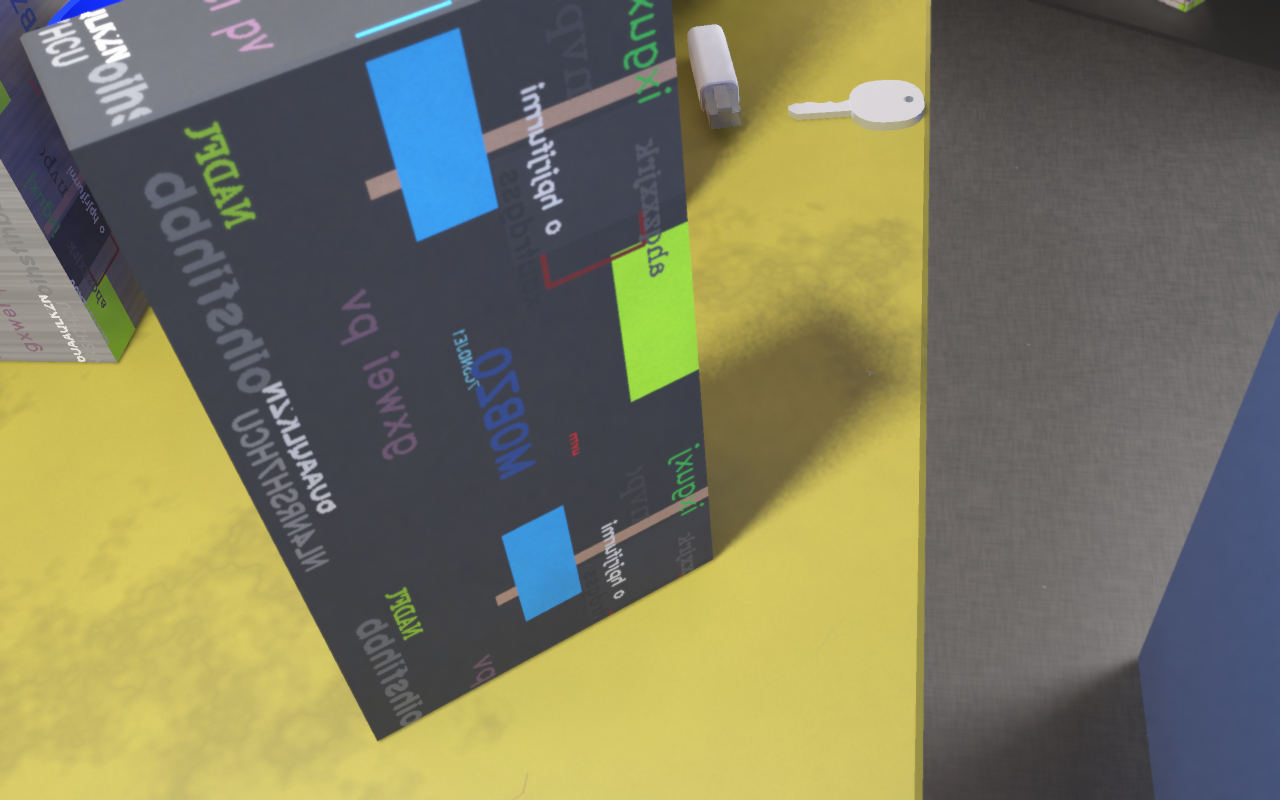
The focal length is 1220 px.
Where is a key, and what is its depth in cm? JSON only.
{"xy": [871, 106], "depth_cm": 45.6}
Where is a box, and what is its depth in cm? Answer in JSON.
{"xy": [417, 301], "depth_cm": 22.0}
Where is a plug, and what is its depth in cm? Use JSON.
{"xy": [714, 76], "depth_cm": 46.1}
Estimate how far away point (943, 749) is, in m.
1.070
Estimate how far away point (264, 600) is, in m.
0.333
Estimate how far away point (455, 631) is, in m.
0.289
